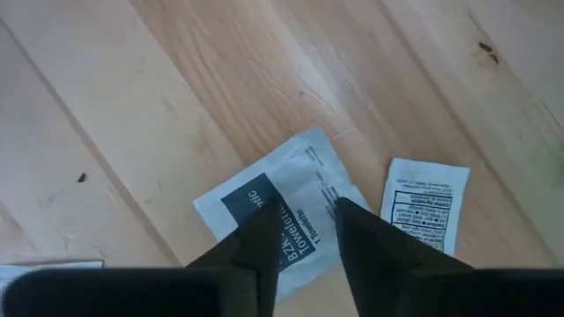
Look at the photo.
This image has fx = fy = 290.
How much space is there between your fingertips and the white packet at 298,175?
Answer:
The gap is 0.015 metres.
